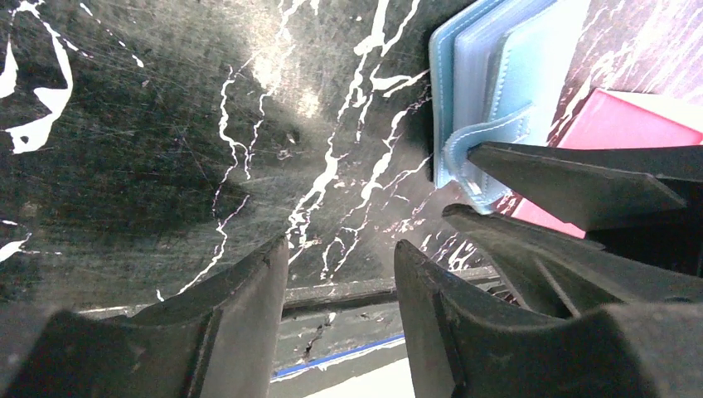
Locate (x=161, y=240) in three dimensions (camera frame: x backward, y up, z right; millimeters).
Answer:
(-141, -15, -72)

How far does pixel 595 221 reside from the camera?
0.169 metres

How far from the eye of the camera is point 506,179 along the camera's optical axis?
0.170m

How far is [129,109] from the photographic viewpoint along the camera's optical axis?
105mm

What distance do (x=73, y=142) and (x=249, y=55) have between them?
0.189 feet

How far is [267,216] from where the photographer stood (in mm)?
165

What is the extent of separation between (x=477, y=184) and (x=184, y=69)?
0.479 ft

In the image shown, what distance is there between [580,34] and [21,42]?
10.34 inches

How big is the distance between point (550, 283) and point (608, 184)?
45mm

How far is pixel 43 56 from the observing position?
8.7 centimetres

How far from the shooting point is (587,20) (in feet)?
0.684

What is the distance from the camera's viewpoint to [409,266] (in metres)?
0.112

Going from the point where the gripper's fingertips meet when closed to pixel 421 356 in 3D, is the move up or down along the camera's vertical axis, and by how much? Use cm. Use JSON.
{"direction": "down", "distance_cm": 2.4}

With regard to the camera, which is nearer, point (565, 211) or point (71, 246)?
point (71, 246)

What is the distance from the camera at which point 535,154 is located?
148 millimetres

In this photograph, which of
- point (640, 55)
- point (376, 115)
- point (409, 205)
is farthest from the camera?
point (640, 55)

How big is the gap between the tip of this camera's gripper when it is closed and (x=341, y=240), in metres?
0.061

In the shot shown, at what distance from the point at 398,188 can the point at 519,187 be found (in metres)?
0.065

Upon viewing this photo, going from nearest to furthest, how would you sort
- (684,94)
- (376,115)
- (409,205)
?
(376,115), (409,205), (684,94)

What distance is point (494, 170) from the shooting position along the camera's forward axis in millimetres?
168

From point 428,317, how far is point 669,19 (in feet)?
1.096

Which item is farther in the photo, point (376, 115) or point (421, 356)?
point (376, 115)

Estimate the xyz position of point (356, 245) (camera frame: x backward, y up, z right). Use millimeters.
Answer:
(-224, -27, 7)

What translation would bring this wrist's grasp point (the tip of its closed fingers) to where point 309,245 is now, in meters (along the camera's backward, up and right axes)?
(-0.047, -0.006, -0.017)

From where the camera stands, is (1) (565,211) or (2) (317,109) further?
(1) (565,211)

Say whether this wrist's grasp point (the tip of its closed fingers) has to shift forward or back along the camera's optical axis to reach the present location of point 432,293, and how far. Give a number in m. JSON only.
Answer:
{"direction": "back", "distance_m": 0.062}

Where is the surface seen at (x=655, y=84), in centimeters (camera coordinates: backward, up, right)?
(-34.2, 11.4, 30.0)
